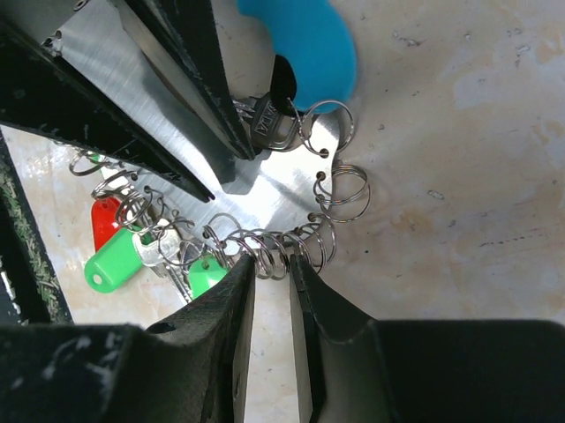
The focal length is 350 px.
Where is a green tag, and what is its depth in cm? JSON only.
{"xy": [207, 272], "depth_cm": 17.2}
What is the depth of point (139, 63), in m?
0.170
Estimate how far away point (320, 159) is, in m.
0.148
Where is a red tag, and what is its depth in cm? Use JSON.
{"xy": [104, 225], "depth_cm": 18.9}
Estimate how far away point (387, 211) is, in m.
0.145
